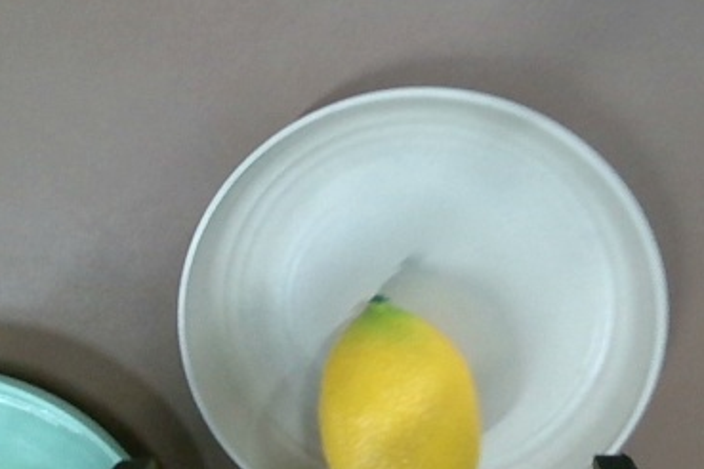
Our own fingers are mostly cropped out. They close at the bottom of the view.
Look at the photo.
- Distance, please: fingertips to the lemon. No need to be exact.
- about 11 centimeters
